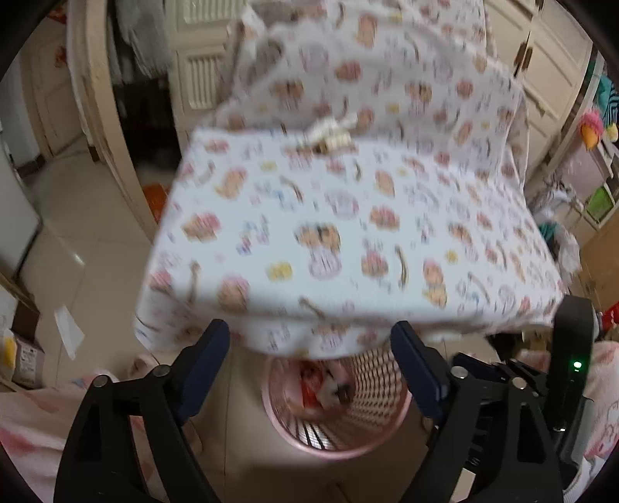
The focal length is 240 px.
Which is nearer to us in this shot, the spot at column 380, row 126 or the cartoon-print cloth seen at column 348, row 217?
cartoon-print cloth seen at column 348, row 217
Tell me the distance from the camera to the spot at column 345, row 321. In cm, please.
18.3
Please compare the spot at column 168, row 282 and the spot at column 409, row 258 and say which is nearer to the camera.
spot at column 168, row 282
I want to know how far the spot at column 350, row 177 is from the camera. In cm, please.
25.0
